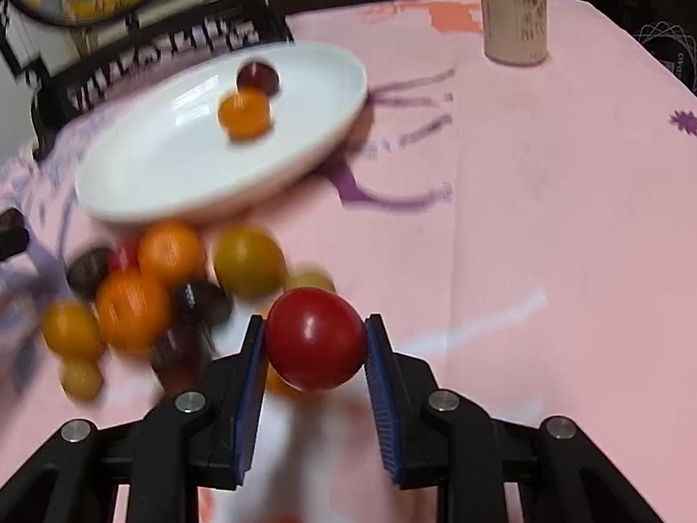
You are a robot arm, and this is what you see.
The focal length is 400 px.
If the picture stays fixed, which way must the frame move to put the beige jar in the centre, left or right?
right

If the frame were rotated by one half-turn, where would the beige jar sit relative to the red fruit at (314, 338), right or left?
left

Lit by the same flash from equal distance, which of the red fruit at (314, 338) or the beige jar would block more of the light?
the beige jar

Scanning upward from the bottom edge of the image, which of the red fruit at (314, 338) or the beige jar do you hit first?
the red fruit

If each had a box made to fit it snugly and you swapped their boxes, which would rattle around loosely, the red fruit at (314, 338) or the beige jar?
the red fruit

